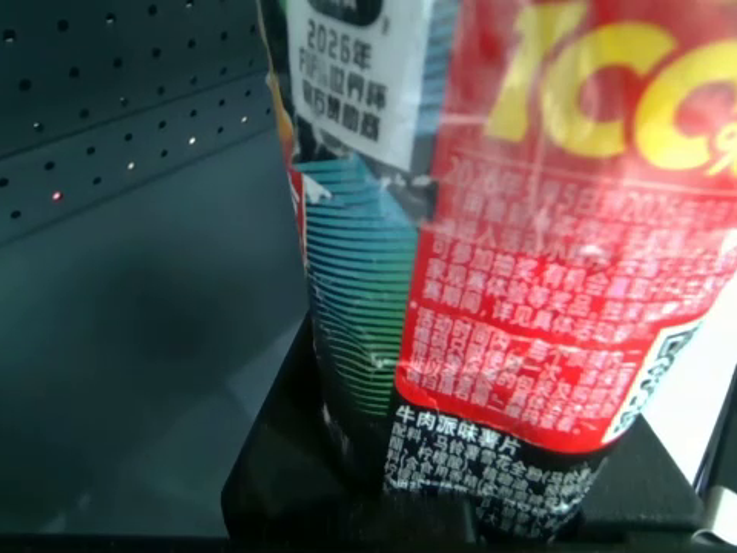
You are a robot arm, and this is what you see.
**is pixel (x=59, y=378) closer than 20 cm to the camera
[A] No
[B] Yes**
[A]

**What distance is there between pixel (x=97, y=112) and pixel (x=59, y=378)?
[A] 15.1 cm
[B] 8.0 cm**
[A]

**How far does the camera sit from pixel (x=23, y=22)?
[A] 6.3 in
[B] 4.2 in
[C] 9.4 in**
[C]

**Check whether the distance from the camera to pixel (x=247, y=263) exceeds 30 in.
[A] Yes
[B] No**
[B]

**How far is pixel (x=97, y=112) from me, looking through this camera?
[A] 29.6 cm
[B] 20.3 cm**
[A]

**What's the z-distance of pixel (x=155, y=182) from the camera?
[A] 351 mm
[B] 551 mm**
[A]

